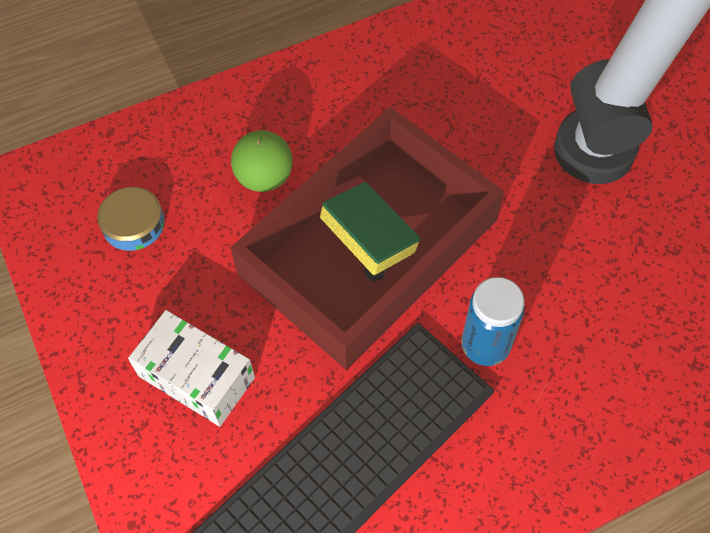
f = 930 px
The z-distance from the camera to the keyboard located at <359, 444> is 111 centimetres.
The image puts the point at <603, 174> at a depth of 127 centimetres.
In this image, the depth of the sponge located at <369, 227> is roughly 117 centimetres.
